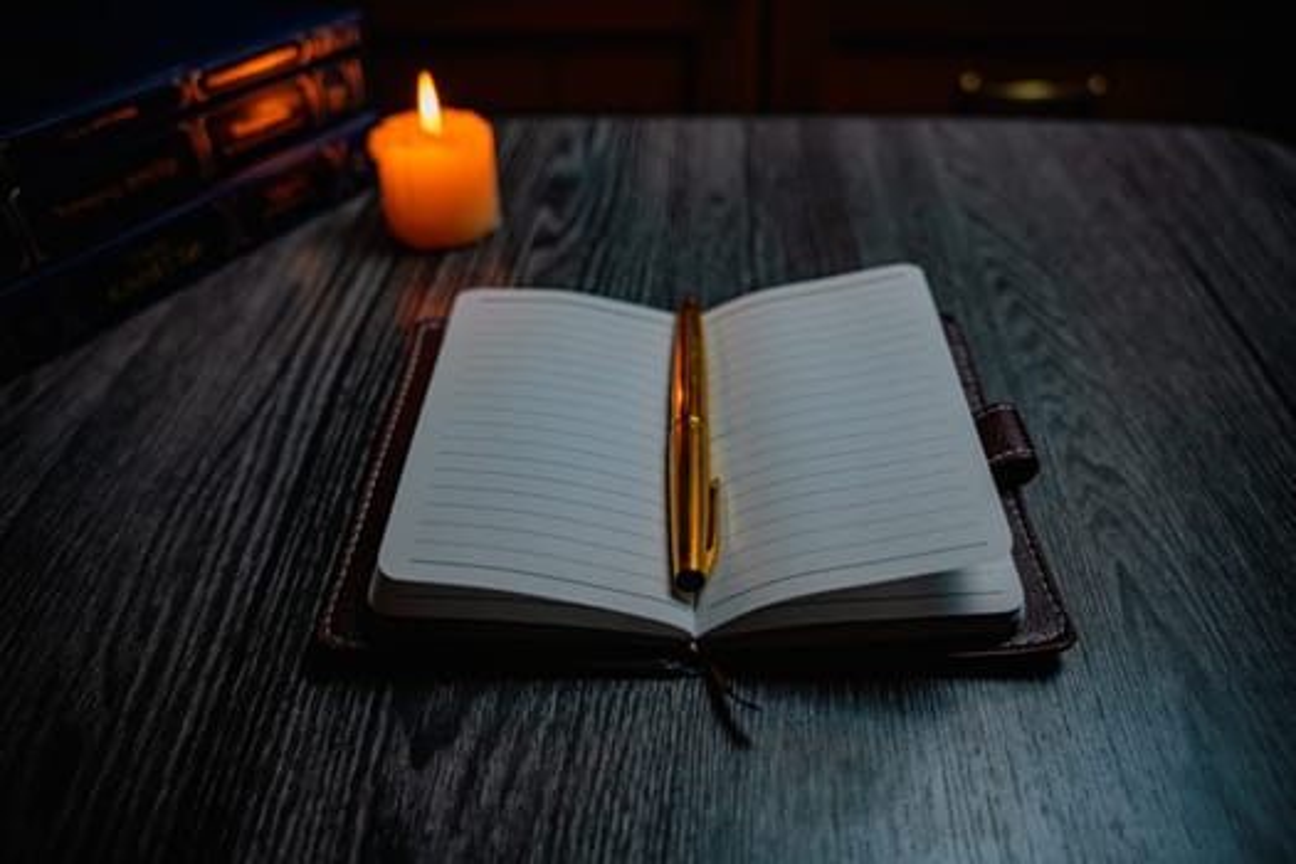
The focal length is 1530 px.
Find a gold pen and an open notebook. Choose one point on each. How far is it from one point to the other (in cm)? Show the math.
Gold pen: pixel (692, 460), depth: about 57.2 cm
Open notebook: pixel (778, 448), depth: about 58.0 cm
Gap in the image plane: about 3.3 cm
Depth gap = 58.0 - 57.2 = 0.8 cm
Distance = sqrt(gap in the image plane^2 + depth gap^2) = sqrt(3.3^2 + 0.8^2) = 3.4 cm
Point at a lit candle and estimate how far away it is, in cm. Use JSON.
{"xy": [435, 174], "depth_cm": 73.4}
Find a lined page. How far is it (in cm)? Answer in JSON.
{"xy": [840, 443], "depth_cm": 57.5}
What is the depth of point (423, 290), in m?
0.735
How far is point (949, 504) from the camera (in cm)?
53.7
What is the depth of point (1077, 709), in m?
0.517
